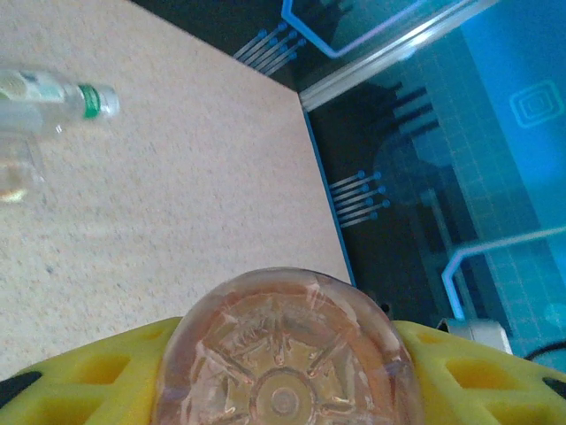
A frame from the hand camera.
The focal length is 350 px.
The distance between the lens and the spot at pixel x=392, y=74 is 839 mm.
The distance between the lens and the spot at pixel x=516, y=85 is 690 mm.
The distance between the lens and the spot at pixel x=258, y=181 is 672 mm.
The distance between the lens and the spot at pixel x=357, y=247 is 882 mm.
